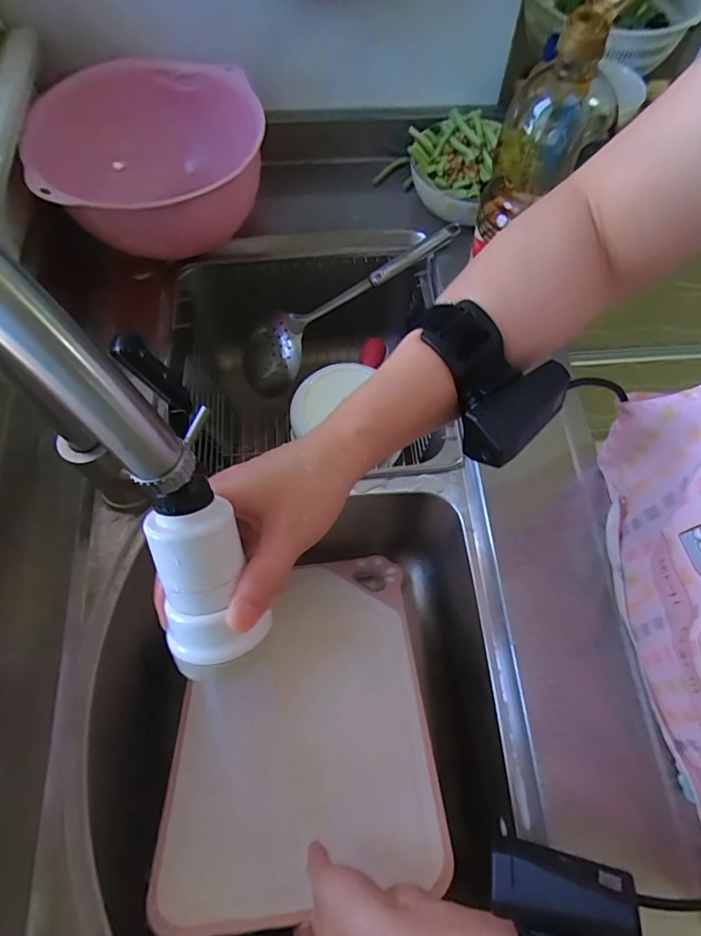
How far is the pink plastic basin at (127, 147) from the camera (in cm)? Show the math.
Opposite edges: (19, 157), (261, 157)
Actual span across the line of sight ≈ 26.8 cm
Span in the image = 261 − 19 = 242 px
Focal length ≈ 490 px
Distance from the camera = focal length × actual span / span in the image = 490 × 26.8 / 242 = 54.3 cm
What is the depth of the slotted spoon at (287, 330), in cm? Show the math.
Opposite edges: (264, 396), (454, 224)
Actual span across the line of sight ≈ 32.8 cm
Span in the image = √((454 − 264)² + (396 − 224)²) = 256 px
Distance from the camera = focal length × actual span / span in the image = 490 × 32.8 / 256 = 62.8 cm
